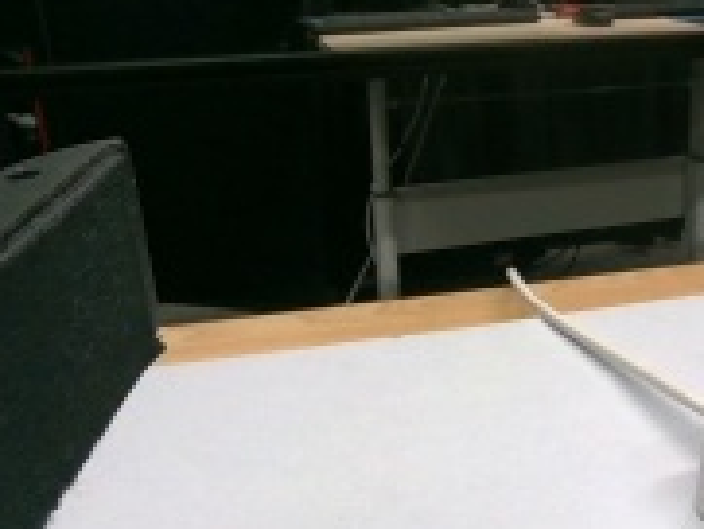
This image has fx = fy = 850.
In this image, the depth of pixel 425,141 is roughly 2.29 m.
Looking through the camera, pixel 593,367 is about 0.43 m away.
Between pixel 344,5 and pixel 515,95, the one more in the foreground is pixel 344,5.
The direct distance between pixel 593,367 and pixel 106,29 works out to 1.84 m.
The distance separating pixel 616,25 and pixel 425,141 is roughly 0.89 m.
The Euclidean distance from pixel 367,169 to pixel 515,95 measures 0.45 m.
From the lens, pixel 616,25 is about 1.44 m away.
